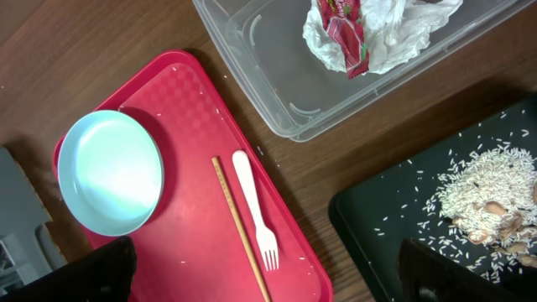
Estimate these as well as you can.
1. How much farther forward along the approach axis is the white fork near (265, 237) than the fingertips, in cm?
Roughly 20 centimeters.
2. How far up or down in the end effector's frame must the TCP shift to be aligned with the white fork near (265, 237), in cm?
The up/down offset of the white fork near (265, 237) from the tool axis, in the gripper's frame, is 18 centimeters down.
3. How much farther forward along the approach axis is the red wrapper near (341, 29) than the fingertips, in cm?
Roughly 25 centimeters.
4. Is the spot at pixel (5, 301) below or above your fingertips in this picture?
The spot at pixel (5, 301) appears below the fingertips in the picture.
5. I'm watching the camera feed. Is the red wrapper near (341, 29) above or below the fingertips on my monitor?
In the image, the red wrapper near (341, 29) is above the fingertips.
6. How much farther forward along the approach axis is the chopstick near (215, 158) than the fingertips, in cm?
Roughly 26 centimeters.
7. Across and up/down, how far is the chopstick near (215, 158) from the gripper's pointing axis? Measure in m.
To line the gripper up with the chopstick near (215, 158) in its own frame, it should move 0.07 meters to the left and 0.09 meters down.
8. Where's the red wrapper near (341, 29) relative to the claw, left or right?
My answer: right.
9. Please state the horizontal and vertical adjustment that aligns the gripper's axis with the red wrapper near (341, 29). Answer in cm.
You'd move 8 centimeters to the right and 7 centimeters up.
